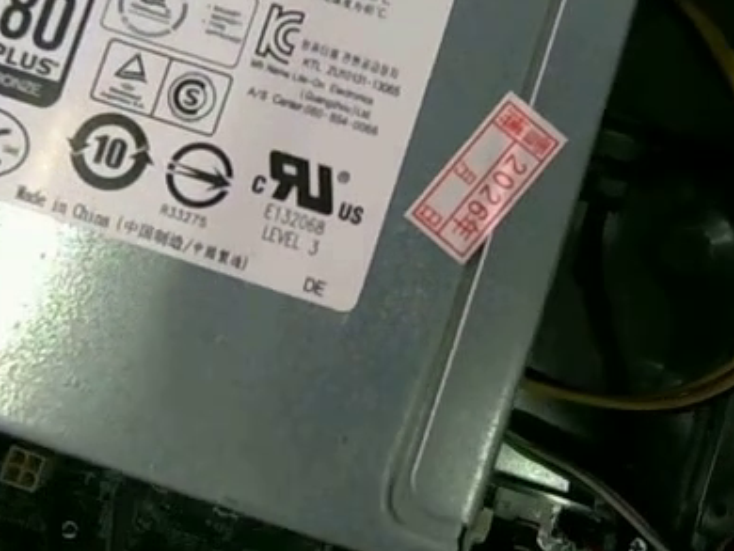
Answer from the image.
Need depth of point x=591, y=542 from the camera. 207 millimeters.
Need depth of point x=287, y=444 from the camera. 65 millimeters.
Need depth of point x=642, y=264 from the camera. 225 millimeters.
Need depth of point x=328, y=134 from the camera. 66 millimeters.
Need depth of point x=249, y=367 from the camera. 65 millimeters.
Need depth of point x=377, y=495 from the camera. 65 millimeters.
